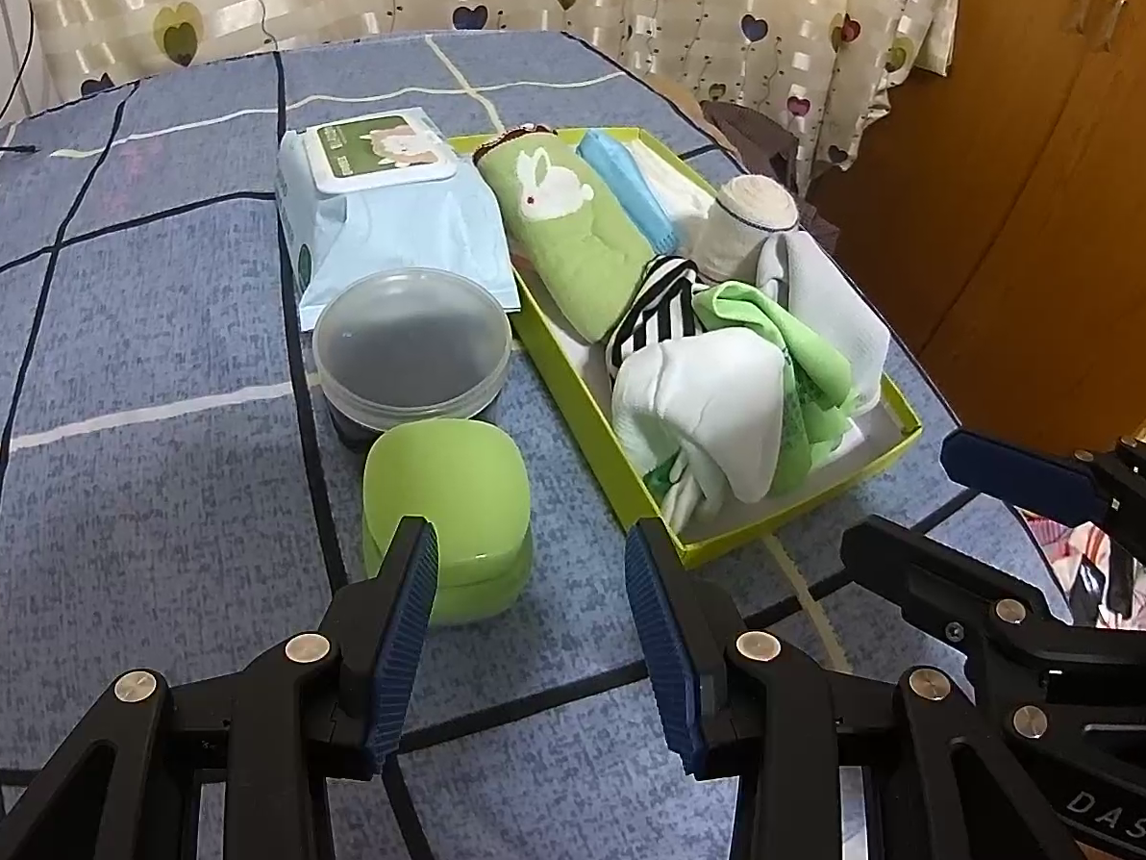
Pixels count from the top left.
> In the image, does the white cloth @ 703,400 appear up or down from the green cloth @ 564,217?
A: up
B: down
B
> is a 0.04 m opening between the fingers wide enough for the white cloth @ 703,400?
A: Yes
B: No
B
